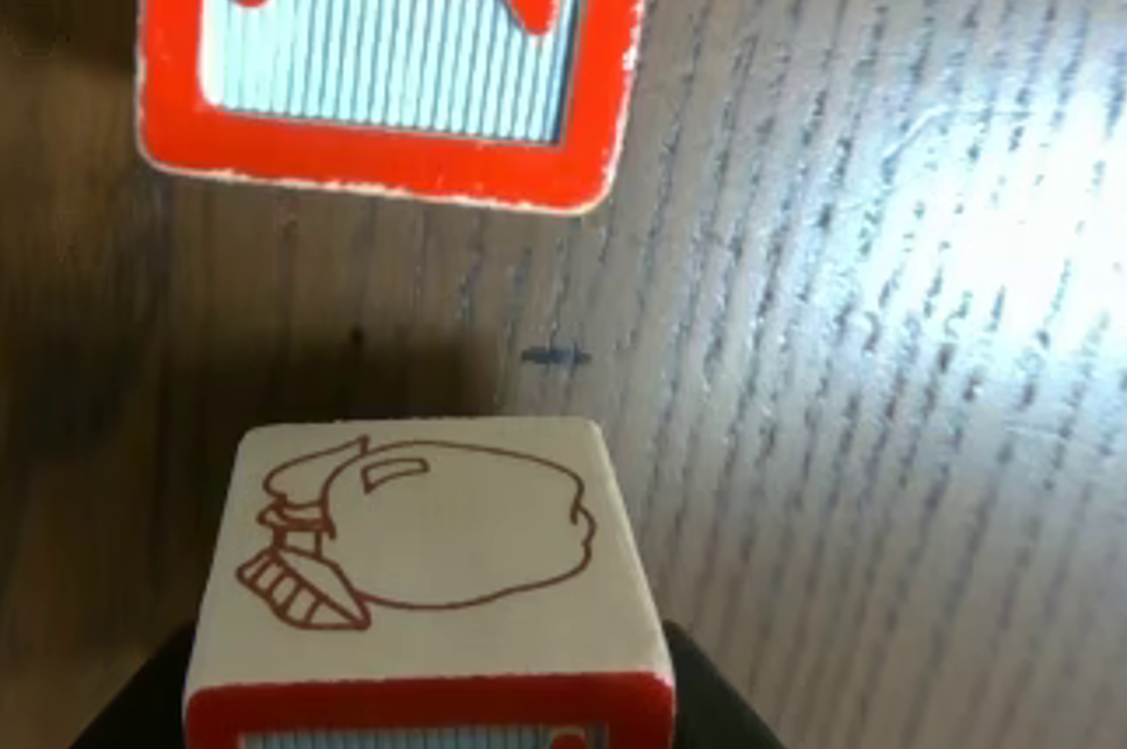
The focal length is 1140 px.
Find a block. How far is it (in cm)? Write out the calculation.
Position in the image: (432, 694)
Edges: (190, 665), (670, 665)
Size in the image = 670 − 190 = 480 px
Actual size ≈ 3.0 cm
Distance from the camera = focal length × actual size ÷ size in the image = 1140 × 3.0 ÷ 480 = 7.1 cm
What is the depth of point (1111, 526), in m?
0.12
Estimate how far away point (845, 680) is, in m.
0.12
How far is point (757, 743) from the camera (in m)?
0.07
